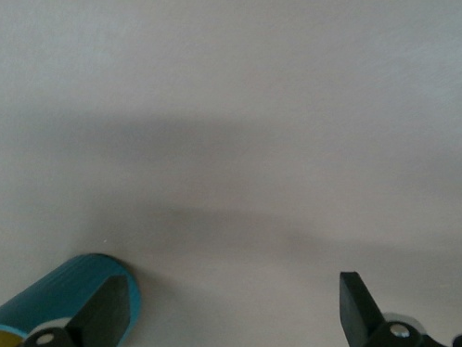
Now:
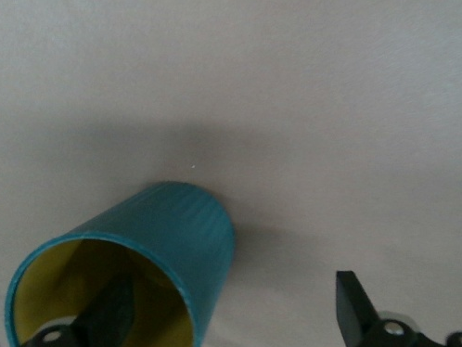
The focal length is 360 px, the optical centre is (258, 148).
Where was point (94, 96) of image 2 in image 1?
[20, 189]
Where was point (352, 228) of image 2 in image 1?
[223, 288]
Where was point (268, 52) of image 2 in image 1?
[147, 155]
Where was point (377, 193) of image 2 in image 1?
[239, 261]
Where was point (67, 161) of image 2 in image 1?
[3, 240]
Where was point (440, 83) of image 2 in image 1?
[279, 176]
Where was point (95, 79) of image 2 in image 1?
[19, 177]
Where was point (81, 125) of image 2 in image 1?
[12, 212]
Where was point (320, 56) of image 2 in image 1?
[186, 157]
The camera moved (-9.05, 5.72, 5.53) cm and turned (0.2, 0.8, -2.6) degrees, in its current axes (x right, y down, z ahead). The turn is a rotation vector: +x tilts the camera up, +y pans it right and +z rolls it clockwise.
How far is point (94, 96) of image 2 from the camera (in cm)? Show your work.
In image 1: (20, 189)
Lens distortion: small
With the camera's turn undone = (20, 189) rotated by (-0.2, -0.8, 2.6) degrees = (11, 180)
Parallax in y = 180 - 96 = 84 px
Pixels from centre = 180 - 148 = 32 px
Depth = (focal length * move down - pixels from centre * move ahead) / parallax = (360 * 5.72 - 32 * 5.53) / 84 = (2059.2 - 176.96) / 84 = 1882.24 / 84 = 22.4 cm
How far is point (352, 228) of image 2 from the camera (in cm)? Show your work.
In image 1: (223, 288)
Lens distortion: small
With the camera's turn undone = (223, 288) rotated by (-0.2, -0.8, 2.6) degrees = (212, 288)
Parallax in x = 212 - 352 = -140 px
Pixels from centre = 212 - 258 = -46 px
Depth = (focal length * move right - pixels from centre * move ahead) / parallax = (360 * (-9.05) - (-46) * 5.53) / (-140) = (-3258 - (-254.38)) / (-140) = -3003.62 / (-140) = 21.5 cm
